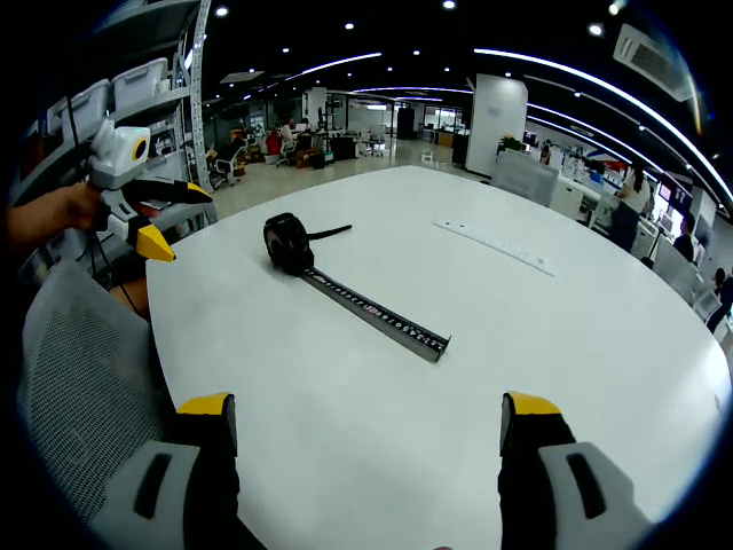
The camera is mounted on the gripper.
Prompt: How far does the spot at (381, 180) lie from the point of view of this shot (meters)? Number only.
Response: 0.83

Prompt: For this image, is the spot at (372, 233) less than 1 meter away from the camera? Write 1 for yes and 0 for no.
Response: 1

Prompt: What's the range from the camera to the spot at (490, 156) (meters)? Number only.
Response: 4.43

